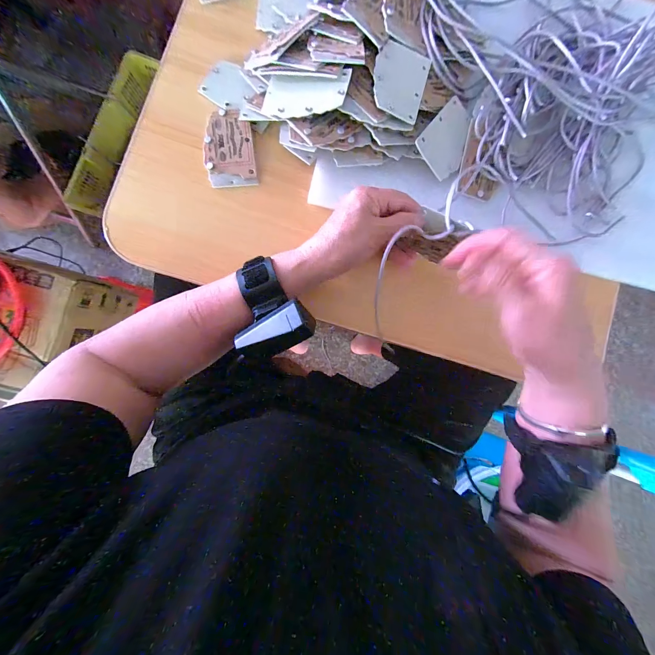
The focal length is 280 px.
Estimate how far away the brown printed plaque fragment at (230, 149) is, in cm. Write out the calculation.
Opposite edges: (220, 110), (230, 188)
True span ~ 8.7 cm
Span in pixels = sqrt((230 - 220)**2 + (188 - 110)**2) = 79 px
Distance = focal length * true span / span in pixels = 280 * 8.7 / 79 = 30.8 cm
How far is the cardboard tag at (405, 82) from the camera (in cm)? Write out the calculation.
Opposite edges: (407, 47), (389, 114)
True span ~ 7.1 cm
Span in pixels = sqrt((407 - 389)**2 + (114 - 47)**2) = 69 px
Distance = focal length * true span / span in pixels = 280 * 7.1 / 69 = 28.8 cm
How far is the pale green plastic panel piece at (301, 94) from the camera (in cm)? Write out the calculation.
Opposite edges: (264, 98), (347, 90)
True span ~ 8.4 cm
Span in pixels = sqrt((347 - 264)**2 + (98 - 90)**2) = 83 px
Distance = focal length * true span / span in pixels = 280 * 8.4 / 83 = 28.3 cm
